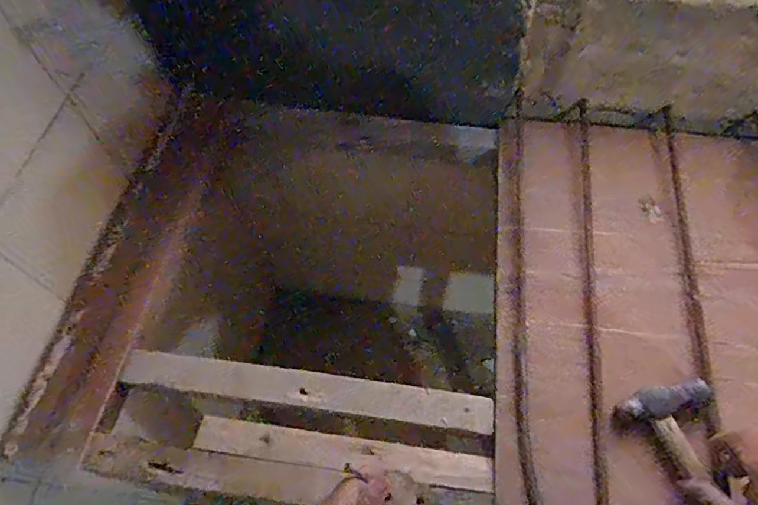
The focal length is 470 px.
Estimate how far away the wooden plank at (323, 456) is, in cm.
50.8
